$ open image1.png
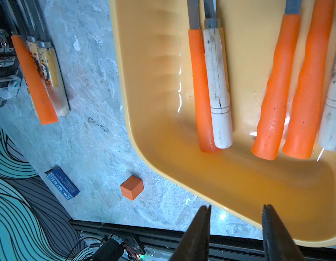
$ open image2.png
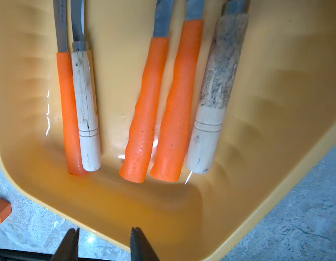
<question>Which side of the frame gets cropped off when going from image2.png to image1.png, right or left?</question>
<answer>Right.</answer>
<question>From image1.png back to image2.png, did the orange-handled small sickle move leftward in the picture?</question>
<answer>Yes.</answer>
